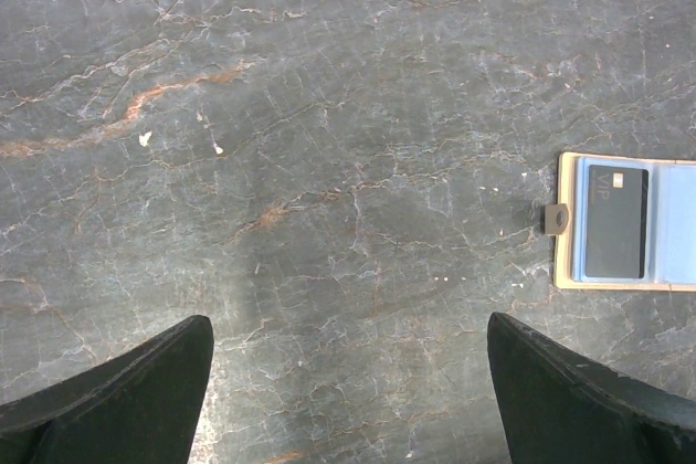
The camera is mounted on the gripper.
(1) How far does the arm still need to advance before the fingertips are even with the black VIP card? Measure in centimeters.
Solution: 20.0 cm or so.
(2) Tell me the sideways distance I'd have to cover to line up with the black VIP card. Measure in centimeters.
Solution: 20.7 cm right.
(3) Tell me the gap between the fingertips and the card holder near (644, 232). Measure in centimeters.
Solution: 32.3 cm.
